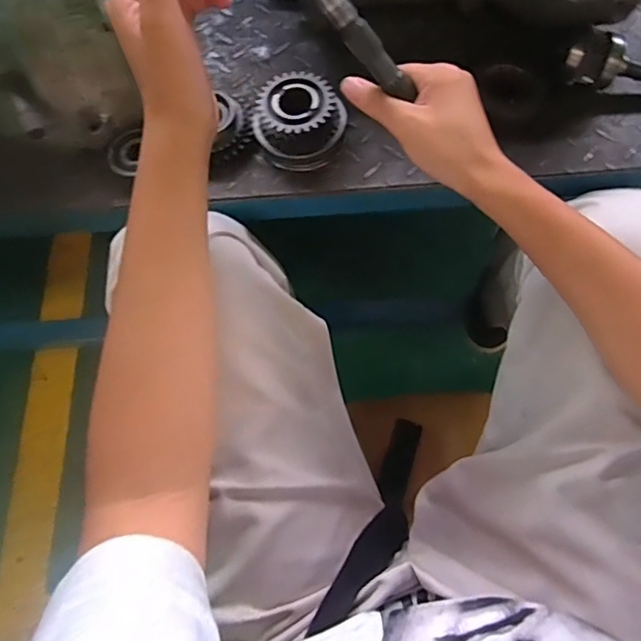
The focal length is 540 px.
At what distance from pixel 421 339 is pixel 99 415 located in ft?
2.461

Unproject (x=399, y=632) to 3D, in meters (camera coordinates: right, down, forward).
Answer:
(0.053, 0.191, 0.367)

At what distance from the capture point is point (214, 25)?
0.547 meters

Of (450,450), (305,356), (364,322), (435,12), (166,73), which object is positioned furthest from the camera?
(364,322)

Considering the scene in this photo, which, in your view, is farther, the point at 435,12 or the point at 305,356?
the point at 435,12

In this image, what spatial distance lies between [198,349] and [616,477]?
307 millimetres

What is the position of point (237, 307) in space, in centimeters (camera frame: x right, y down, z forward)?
(-5.7, -1.2, 40.1)

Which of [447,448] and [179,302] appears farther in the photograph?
[447,448]

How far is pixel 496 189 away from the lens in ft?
1.123

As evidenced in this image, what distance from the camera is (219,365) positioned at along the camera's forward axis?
0.391 metres

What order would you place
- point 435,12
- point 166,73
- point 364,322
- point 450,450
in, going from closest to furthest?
point 166,73, point 435,12, point 450,450, point 364,322

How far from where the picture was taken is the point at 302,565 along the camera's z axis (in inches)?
17.44

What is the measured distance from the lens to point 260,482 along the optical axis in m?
0.419

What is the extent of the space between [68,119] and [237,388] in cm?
27.4

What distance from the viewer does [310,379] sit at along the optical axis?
47.0cm

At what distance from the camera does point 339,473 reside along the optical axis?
509 millimetres

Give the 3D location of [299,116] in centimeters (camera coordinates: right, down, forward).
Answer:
(-1.6, -17.2, 44.2)

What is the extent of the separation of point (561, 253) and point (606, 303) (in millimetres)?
43

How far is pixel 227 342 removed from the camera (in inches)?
15.54

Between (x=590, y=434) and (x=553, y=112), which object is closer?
(x=590, y=434)

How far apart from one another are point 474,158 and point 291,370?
21.5 cm

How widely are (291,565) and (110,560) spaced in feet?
0.532

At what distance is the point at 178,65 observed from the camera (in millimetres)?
310
